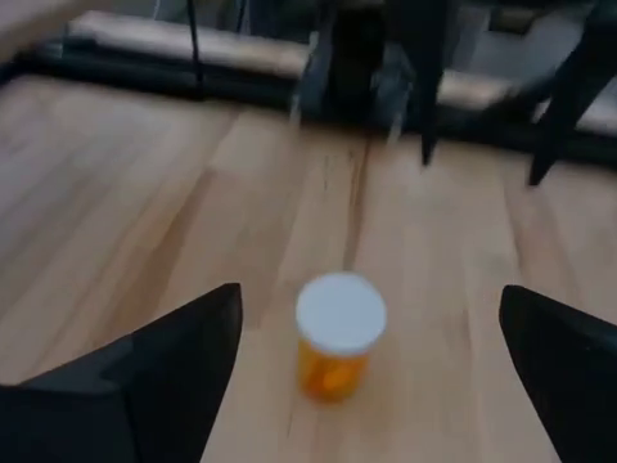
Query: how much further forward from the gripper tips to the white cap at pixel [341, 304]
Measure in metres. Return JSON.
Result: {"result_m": 0.086}
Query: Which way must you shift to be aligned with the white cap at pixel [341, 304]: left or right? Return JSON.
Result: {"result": "left"}
